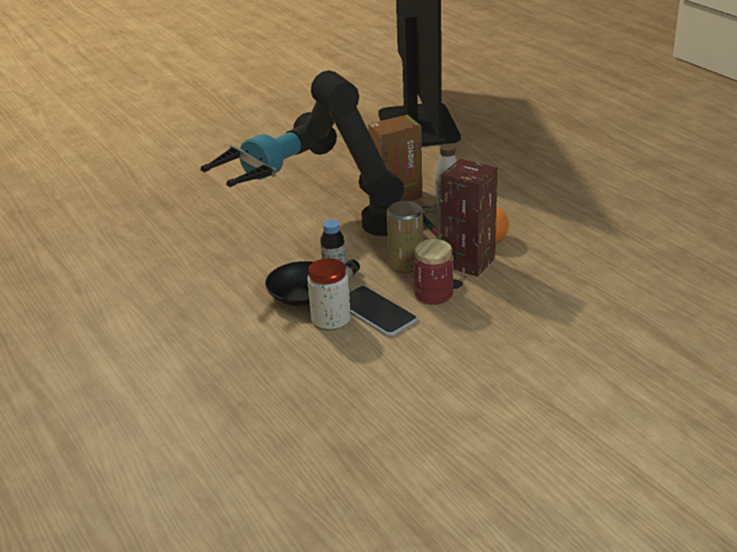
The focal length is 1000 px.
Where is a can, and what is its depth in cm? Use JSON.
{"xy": [403, 234], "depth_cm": 182.8}
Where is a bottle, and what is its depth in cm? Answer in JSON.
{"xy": [333, 241], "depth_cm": 184.0}
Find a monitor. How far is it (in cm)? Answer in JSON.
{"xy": [422, 72], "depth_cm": 224.1}
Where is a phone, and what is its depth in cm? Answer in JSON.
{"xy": [380, 311], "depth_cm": 176.6}
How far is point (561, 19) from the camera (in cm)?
297.3
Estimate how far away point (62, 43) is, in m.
2.998
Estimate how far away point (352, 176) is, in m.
2.211
